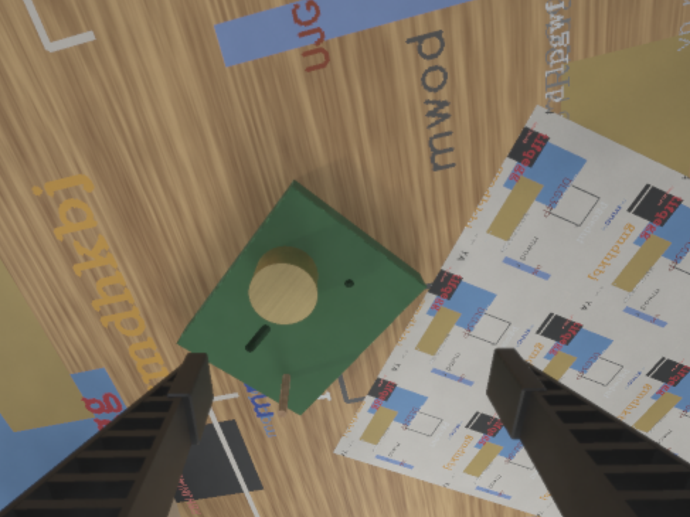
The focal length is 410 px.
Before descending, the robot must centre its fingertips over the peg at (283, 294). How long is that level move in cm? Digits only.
2.6
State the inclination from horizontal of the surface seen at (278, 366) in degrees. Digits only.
0
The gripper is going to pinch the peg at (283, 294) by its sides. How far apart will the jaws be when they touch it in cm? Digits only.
2.8
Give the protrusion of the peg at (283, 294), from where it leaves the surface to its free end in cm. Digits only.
1.9
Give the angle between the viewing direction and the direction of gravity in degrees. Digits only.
23
